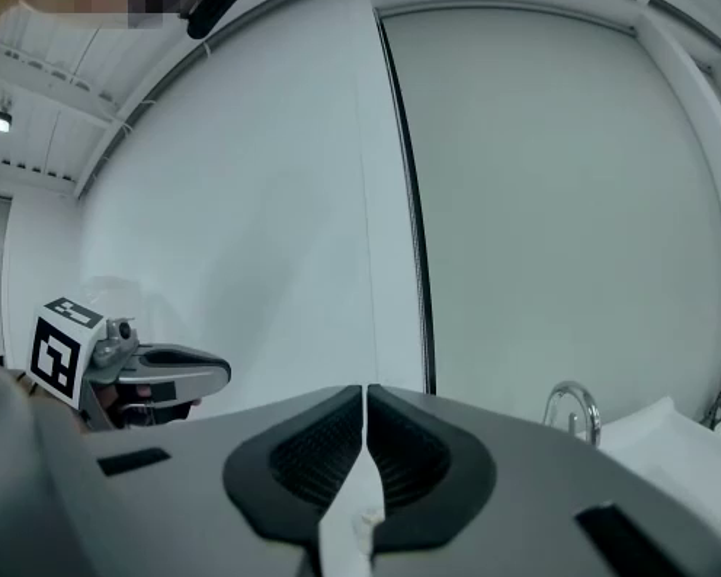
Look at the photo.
- Need depth of the spot at <164, 231> from the camera. [cm] Just the number.
= 68.6
- Checking: how far is the spot at <529, 317> from my camera right now in cm? Just the number.
= 49.6
- Please compute the straight-line distance between the spot at <529, 317> and the spot at <537, 278>. [cm] Just the number.
= 10.6
- Estimate the distance between the camera and the spot at <310, 348>. [cm] Just the number.
= 50.4
- The spot at <403, 339> further away than the spot at <247, 268>? Return a boolean.
= False
- Q: distance between the spot at <247, 268> and the spot at <164, 231> in cm? Just the number.
= 51.5
- Looking at this photo, what's the depth of the spot at <537, 278> in cm? Just the number.
= 49.1
